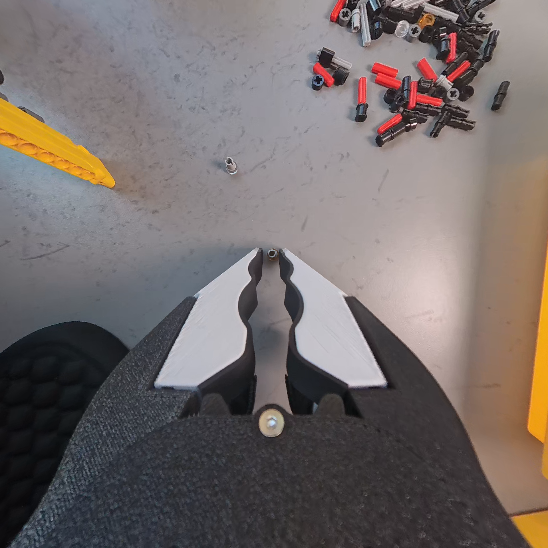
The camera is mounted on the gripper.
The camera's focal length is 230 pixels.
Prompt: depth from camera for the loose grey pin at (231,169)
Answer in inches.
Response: 5.9

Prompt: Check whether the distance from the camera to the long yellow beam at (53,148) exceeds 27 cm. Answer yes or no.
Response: No.

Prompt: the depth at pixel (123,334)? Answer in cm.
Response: 15.9

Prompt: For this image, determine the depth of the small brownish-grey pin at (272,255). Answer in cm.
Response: 15.5

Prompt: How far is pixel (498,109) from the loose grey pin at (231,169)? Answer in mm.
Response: 178

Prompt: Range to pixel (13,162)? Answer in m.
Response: 0.155

